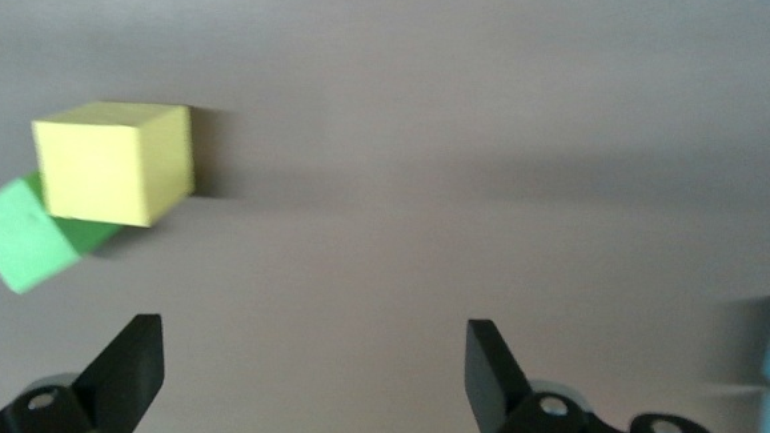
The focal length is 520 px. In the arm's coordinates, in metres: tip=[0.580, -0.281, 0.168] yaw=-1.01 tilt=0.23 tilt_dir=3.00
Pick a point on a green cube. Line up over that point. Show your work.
Green cube: pixel (28, 244)
Where the gripper would land: (372, 177)
Offset right in the image ~ -0.207 m
Offset up in the image ~ -0.031 m
Image right, in the arm's axes = (cos(yaw), sin(yaw)) = (cos(-1.01), sin(-1.01)) = (0.532, -0.847)
Image up, in the arm's axes = (-sin(yaw), cos(yaw)) = (0.847, 0.532)
Move = offset right * image right + offset up * image up = -0.207 * (0.532, -0.847) + (-0.031) * (0.847, 0.532) = (-0.136, 0.159) m
Goal = tip + move = (0.580, -0.281) + (-0.136, 0.159) = (0.444, -0.122) m
Distance to move = sqrt((-0.136)**2 + 0.159**2) = 0.209 m
Lined up before moving (within 0.02 m)? 0.209 >= 0.02, so no
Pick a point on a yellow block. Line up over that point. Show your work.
Yellow block: pixel (113, 159)
Where the gripper would land: (372, 177)
Offset right in the image ~ -0.139 m
Offset up in the image ~ 0.026 m
Image right, in the arm's axes = (cos(yaw), sin(yaw)) = (cos(-1.01), sin(-1.01)) = (0.532, -0.847)
Image up, in the arm's axes = (-sin(yaw), cos(yaw)) = (0.847, 0.532)
Move = offset right * image right + offset up * image up = -0.139 * (0.532, -0.847) + 0.026 * (0.847, 0.532) = (-0.052, 0.132) m
Goal = tip + move = (0.580, -0.281) + (-0.052, 0.132) = (0.528, -0.149) m
Distance to move = sqrt((-0.052)**2 + 0.132**2) = 0.142 m
Lined up before moving (within 0.02 m)? 0.142 >= 0.02, so no
